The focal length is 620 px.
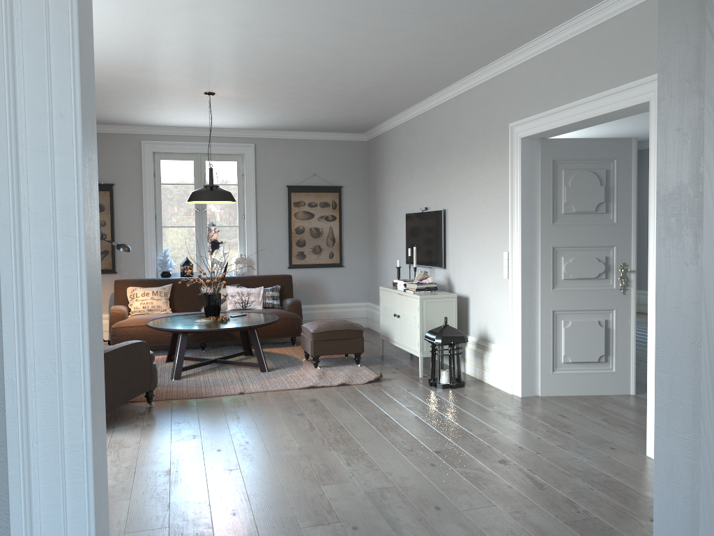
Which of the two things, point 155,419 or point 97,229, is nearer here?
point 97,229

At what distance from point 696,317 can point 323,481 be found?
7.43 ft

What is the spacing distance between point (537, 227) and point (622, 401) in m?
1.51

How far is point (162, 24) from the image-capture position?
4.13m

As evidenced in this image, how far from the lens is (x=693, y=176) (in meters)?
1.61

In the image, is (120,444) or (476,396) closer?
(120,444)

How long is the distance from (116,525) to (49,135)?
2.34m

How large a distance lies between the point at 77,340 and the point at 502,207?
449cm

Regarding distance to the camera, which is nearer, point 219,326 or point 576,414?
point 576,414

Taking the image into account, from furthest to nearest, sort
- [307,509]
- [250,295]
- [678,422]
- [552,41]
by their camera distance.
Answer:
[250,295] > [552,41] > [307,509] > [678,422]

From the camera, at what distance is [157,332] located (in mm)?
6783

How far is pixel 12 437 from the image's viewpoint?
3.50 feet

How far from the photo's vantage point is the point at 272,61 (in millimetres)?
5038

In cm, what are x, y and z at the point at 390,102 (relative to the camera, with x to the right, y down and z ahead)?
(36, -174, 667)

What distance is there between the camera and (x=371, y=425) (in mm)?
4293

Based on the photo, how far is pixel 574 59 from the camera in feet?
13.9

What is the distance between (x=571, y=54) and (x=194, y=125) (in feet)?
16.6

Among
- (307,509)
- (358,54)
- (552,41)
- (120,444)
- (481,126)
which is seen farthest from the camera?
(481,126)

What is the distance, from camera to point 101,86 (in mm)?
5797

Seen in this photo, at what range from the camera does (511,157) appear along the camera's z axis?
4975mm

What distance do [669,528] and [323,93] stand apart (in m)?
5.22

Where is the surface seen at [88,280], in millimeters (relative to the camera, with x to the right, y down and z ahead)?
(-493, 31, 1133)

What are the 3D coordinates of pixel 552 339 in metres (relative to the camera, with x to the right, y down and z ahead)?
(1.57, 0.61, 4.98)
